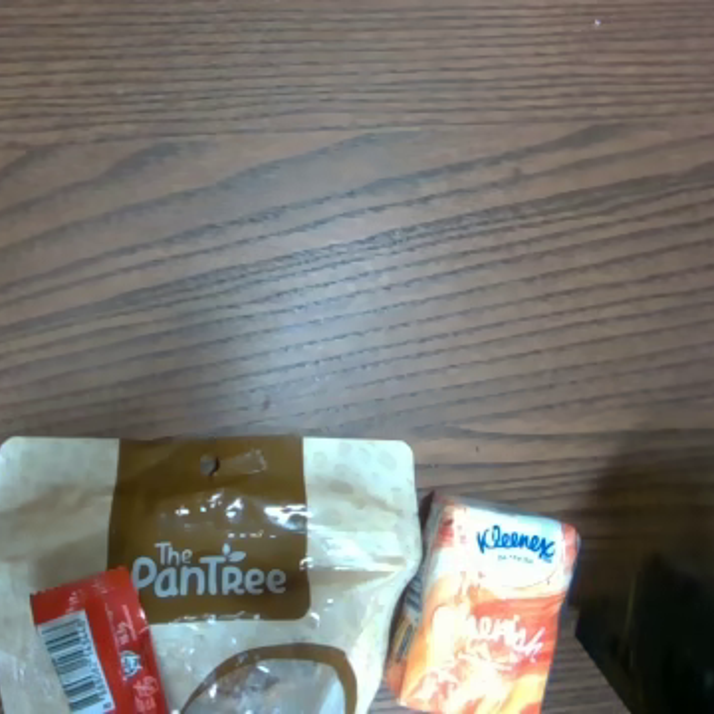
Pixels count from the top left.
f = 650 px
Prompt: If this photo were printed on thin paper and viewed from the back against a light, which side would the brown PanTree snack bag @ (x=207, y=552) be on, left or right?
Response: Right

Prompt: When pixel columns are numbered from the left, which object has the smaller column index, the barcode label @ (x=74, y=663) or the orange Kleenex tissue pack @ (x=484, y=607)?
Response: The barcode label

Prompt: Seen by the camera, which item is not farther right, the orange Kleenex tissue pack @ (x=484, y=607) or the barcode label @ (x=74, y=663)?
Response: The barcode label

